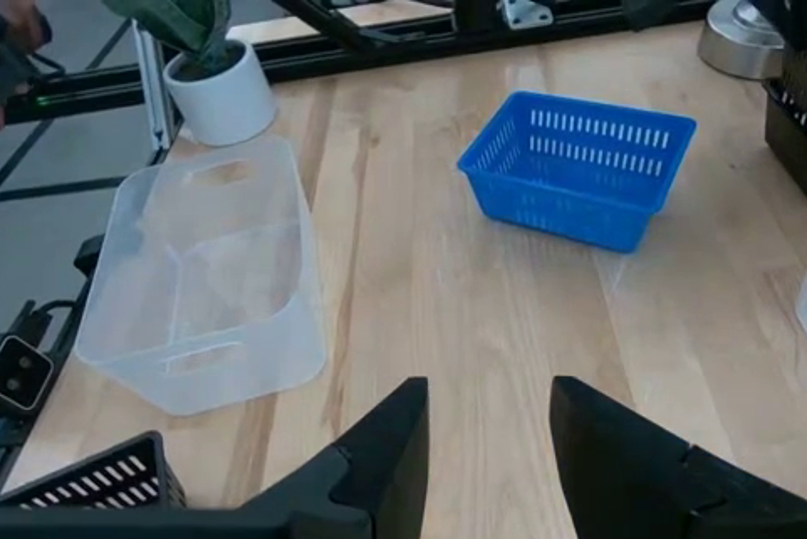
Query: Suppose the planner flips the frame vertically. Which side, right or left, holds the black basket @ x=123, y=479?
Result: left
Query: To tow the black basket @ x=123, y=479 closer to the centre of the photo, which side of it should the rope be tied to, left or right?
Result: right
Query: To slide the blue basket @ x=571, y=160 away from the centre of the photo, which side of it should I push, left or right?
Result: left
Query: If a marble started at the blue basket @ x=571, y=160 and rolled straight toward the left edge of the photo, would it cross the photo's centre line?
Result: yes
